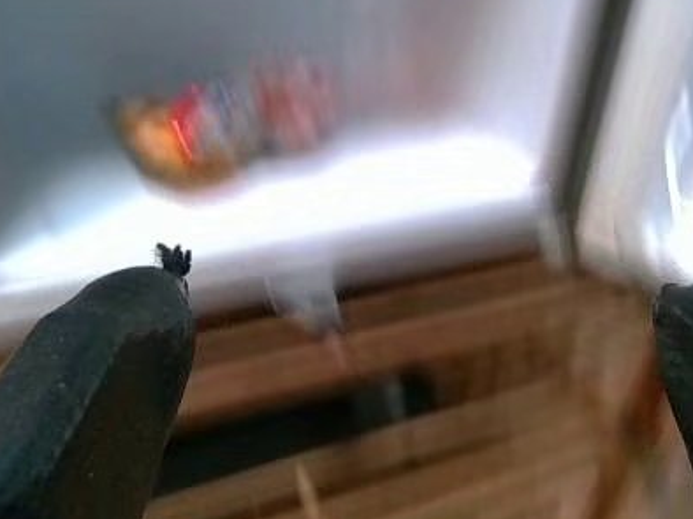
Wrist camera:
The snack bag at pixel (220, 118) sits 18 inches from the camera.
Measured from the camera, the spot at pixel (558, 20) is 18 inches away.
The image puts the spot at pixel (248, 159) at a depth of 19 inches.
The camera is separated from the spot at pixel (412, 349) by 17 inches.
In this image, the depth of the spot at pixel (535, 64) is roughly 19 inches.
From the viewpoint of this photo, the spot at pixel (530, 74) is 19 inches away.
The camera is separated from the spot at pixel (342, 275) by 18 inches.
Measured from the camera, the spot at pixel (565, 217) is 19 inches away.
